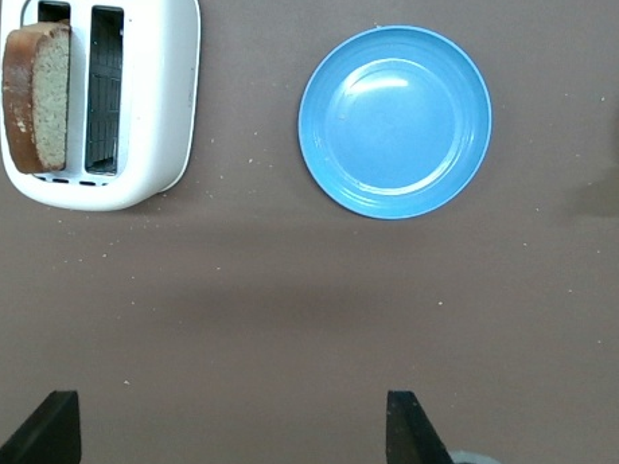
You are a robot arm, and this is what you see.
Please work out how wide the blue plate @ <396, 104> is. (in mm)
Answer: 198 millimeters
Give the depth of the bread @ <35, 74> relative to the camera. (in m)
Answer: 0.342 meters
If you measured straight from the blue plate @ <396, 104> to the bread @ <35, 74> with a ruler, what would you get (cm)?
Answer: 35.8 centimeters
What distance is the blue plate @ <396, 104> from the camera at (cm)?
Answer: 55.2 centimeters
